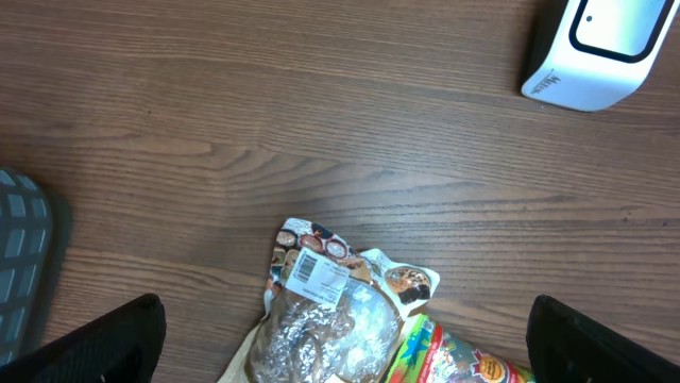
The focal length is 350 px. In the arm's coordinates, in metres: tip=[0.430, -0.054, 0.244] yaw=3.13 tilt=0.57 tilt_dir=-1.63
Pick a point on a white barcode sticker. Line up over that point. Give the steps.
White barcode sticker: pixel (317, 280)
Where the gripper would land: (333, 256)
Offset right in the picture: about -0.014 m
Offset up in the picture: about -0.021 m
Picture right, in the arm's axes = (cos(yaw), sin(yaw)) = (cos(3.13), sin(3.13)) = (-1.000, 0.012)
Picture up, in the arm's axes = (-sin(yaw), cos(yaw)) = (-0.012, -1.000)
Move = offset right * picture right + offset up * picture up = -0.014 * (-1.000, 0.012) + (-0.021) * (-0.012, -1.000) = (0.014, 0.021) m
Goal = tip + move = (0.430, -0.054) + (0.014, 0.021) = (0.444, -0.033) m
Distance to move = sqrt(0.014^2 + 0.021^2) = 0.025 m
Lined up before moving (within 0.02 m)? 0.025 >= 0.02, so no
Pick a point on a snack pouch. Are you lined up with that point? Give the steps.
Snack pouch: pixel (345, 297)
Where the gripper would land: (333, 256)
Offset right in the picture: about 0.011 m
Offset up in the picture: about -0.036 m
Picture right, in the arm's axes = (cos(yaw), sin(yaw)) = (cos(3.13), sin(3.13)) = (-1.000, 0.012)
Picture up, in the arm's axes = (-sin(yaw), cos(yaw)) = (-0.012, -1.000)
Move = offset right * picture right + offset up * picture up = 0.011 * (-1.000, 0.012) + (-0.036) * (-0.012, -1.000) = (-0.011, 0.036) m
Goal = tip + move = (0.430, -0.054) + (-0.011, 0.036) = (0.419, -0.018) m
Distance to move = sqrt((-0.011)^2 + 0.036^2) = 0.038 m
Lined up (within 0.02 m)? 0.038 >= 0.02, so no
